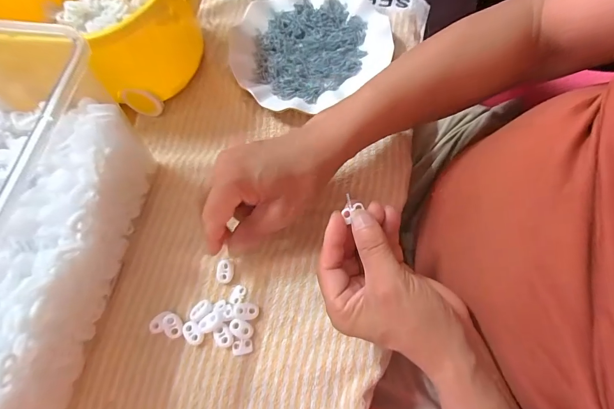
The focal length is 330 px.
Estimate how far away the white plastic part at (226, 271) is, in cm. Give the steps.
Endpoints: (224, 258), (224, 284)
Physical span ≈ 2.4 cm
Apparent span = 284 - 258 = 26 px
Distance = focal length × physical span / apparent span = 330 × 2.4 / 26 = 30.5 cm
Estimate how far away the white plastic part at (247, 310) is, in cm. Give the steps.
Endpoints: (233, 311), (259, 311)
Physical span ≈ 2.4 cm
Apparent span = 259 - 233 = 26 px
Distance = focal length × physical span / apparent span = 330 × 2.4 / 26 = 30.5 cm
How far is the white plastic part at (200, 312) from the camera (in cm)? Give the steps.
Endpoints: (189, 320), (211, 302)
Physical span ≈ 2.6 cm
Apparent span = √((211 - 189)² + (320 - 302)²) = 28 px
Distance = focal length × physical span / apparent span = 330 × 2.6 / 28 = 30.6 cm
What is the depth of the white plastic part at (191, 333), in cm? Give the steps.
Endpoints: (185, 322), (199, 344)
Physical span ≈ 2.3 cm
Apparent span = √((199 - 185)² + (344 - 322)²) = 26 px
Distance = focal length × physical span / apparent span = 330 × 2.3 / 26 = 29.2 cm
